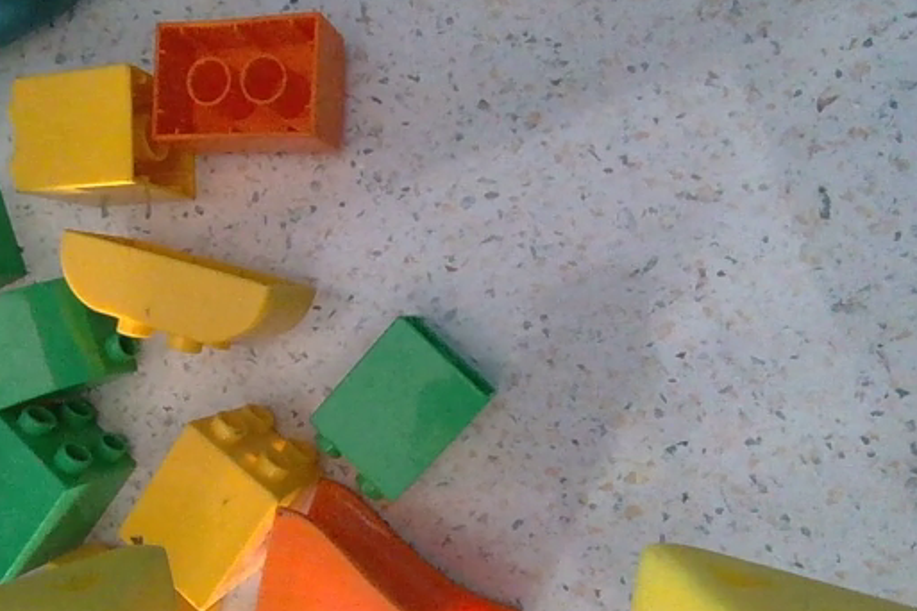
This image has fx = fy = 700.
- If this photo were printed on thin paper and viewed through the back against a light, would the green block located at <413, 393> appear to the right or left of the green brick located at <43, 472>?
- Left
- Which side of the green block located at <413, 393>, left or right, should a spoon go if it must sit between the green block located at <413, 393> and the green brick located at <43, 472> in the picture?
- Left
